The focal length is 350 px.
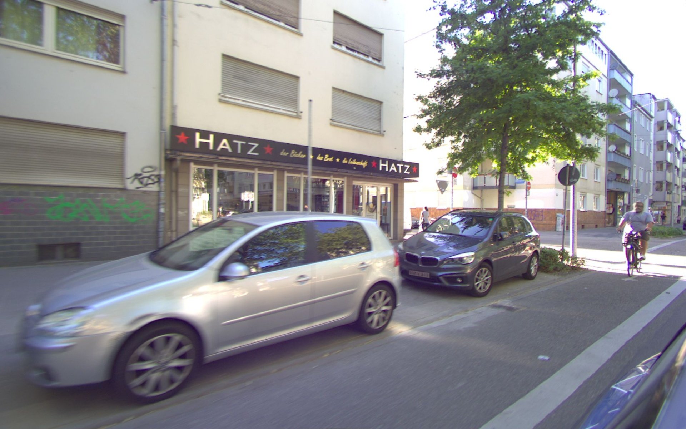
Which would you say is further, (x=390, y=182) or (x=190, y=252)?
(x=390, y=182)

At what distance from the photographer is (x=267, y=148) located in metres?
10.8

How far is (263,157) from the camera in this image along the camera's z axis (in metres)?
10.6

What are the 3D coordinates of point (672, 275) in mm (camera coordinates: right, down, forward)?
(8326, 1561, 8842)

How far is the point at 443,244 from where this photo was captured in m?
6.71

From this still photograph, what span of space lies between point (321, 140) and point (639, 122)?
47.8 meters

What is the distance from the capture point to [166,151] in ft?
30.9

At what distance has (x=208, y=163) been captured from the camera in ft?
33.1

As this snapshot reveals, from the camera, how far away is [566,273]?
9.17 metres

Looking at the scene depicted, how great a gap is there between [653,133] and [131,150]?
6239 cm

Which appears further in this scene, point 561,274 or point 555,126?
point 555,126

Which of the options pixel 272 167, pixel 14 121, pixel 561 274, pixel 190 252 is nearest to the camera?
pixel 190 252

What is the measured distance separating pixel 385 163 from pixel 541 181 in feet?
64.5

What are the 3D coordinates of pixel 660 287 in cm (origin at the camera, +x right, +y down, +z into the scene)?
(671, 154, 738)

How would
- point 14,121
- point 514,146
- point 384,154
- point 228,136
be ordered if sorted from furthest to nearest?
1. point 384,154
2. point 514,146
3. point 228,136
4. point 14,121

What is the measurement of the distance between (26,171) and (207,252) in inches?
278

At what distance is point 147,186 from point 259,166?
321 cm

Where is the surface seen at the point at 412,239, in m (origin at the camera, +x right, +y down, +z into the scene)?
(1.51, 0.58, 7.26)

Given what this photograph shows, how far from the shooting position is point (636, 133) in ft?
137

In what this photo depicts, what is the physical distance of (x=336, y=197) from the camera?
44.8ft

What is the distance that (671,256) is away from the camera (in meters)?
12.5

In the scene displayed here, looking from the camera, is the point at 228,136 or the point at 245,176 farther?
the point at 245,176

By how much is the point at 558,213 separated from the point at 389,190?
1843cm
